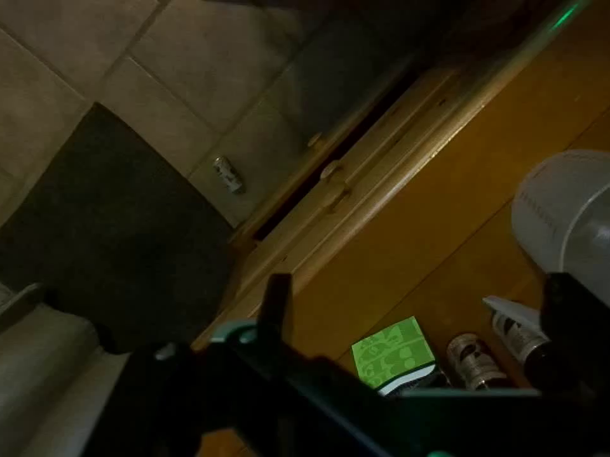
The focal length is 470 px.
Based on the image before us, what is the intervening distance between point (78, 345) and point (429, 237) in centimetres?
125.6

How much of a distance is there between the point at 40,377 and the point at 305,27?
1.108m

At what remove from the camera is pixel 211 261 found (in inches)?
55.40

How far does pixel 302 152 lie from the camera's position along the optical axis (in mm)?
1305

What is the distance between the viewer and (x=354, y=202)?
468mm

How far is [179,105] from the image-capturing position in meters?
1.264

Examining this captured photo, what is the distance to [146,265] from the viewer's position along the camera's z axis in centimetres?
141.4

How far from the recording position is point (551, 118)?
0.394 meters

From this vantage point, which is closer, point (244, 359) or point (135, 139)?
point (244, 359)

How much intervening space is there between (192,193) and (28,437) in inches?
27.99

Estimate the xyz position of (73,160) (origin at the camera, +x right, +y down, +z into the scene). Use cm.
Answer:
(-63.3, -18.5, 131.9)

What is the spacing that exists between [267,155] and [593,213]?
3.440ft

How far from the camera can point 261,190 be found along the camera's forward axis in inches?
52.80

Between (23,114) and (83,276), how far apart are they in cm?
47.7

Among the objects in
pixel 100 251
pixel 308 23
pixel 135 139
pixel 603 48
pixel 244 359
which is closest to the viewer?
pixel 244 359

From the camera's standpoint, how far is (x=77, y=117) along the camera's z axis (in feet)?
4.195

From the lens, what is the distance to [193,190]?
4.404ft

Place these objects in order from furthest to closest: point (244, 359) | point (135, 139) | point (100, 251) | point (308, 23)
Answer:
point (100, 251)
point (135, 139)
point (308, 23)
point (244, 359)

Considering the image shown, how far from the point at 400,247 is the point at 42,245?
4.242 ft

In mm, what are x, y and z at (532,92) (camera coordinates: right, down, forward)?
(194, -116, 388)

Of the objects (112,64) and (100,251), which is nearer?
(112,64)

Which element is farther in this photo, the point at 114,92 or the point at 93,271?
the point at 93,271

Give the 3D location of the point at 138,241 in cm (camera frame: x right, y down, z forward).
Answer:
(-48.3, 3.8, 139.2)
